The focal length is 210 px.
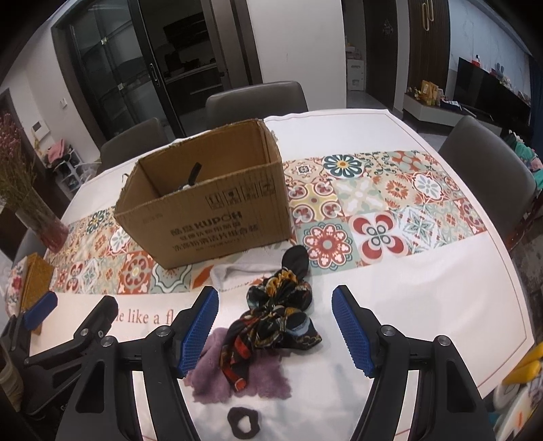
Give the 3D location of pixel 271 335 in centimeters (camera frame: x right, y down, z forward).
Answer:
(-0.4, 11.3, 21.5)

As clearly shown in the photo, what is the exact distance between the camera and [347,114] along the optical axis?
61.5 centimetres

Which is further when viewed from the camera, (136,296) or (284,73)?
(284,73)

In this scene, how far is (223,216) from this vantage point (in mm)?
265

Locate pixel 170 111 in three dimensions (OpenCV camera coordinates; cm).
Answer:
(-83.6, -97.8, 131.4)

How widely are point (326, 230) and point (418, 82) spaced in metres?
2.671

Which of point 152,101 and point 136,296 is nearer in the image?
point 136,296

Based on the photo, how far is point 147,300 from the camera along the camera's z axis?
31.1cm

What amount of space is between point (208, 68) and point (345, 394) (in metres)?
3.614

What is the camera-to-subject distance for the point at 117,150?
672 millimetres

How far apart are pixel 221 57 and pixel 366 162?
151.4 centimetres

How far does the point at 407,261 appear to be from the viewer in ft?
0.941

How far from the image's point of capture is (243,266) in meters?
0.307

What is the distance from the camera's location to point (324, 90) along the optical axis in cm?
122.7

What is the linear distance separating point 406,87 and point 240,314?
287.6cm

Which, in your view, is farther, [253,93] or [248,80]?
[248,80]

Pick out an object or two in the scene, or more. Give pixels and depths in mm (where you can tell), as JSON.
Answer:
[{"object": "dark scrunchie", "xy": [243, 422]}, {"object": "purple fuzzy cloth", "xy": [210, 373], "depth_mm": 216}, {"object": "white cloth", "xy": [238, 271], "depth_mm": 319}, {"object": "open cardboard box", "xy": [210, 217], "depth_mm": 262}, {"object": "dark floral scarf", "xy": [278, 315], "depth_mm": 221}, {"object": "black-and-white mitt", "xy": [192, 178], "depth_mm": 308}]

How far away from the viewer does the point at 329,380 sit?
0.691ft
